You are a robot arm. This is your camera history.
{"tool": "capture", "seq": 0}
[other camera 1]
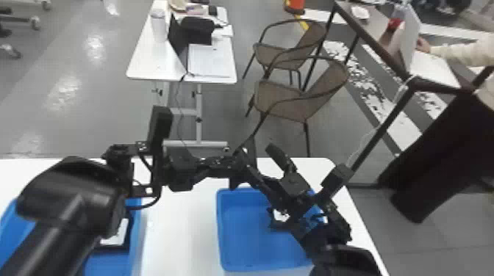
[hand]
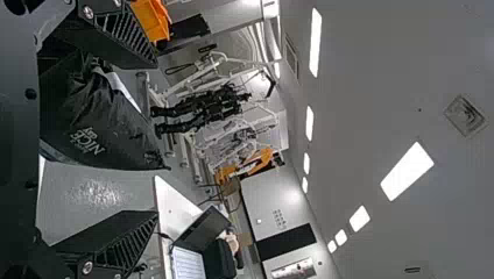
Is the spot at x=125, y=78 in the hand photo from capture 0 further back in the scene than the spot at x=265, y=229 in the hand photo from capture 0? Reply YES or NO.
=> NO
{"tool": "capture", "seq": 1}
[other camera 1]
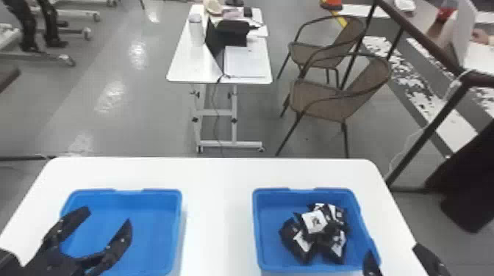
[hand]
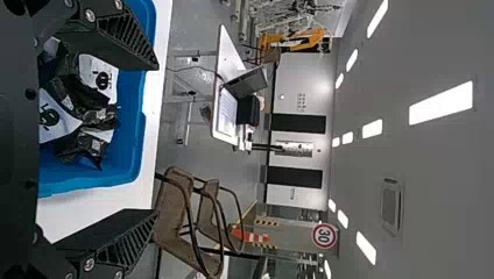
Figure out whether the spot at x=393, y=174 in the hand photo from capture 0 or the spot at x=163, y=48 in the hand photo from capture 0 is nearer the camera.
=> the spot at x=393, y=174 in the hand photo from capture 0
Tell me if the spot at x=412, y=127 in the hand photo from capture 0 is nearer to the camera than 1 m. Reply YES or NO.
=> NO
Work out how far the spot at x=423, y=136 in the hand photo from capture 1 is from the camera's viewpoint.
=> approximately 3.27 m
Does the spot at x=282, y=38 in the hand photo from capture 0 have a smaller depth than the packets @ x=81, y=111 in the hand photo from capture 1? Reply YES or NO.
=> NO
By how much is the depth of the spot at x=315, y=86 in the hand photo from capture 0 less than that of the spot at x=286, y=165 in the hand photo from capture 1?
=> 5.32 m
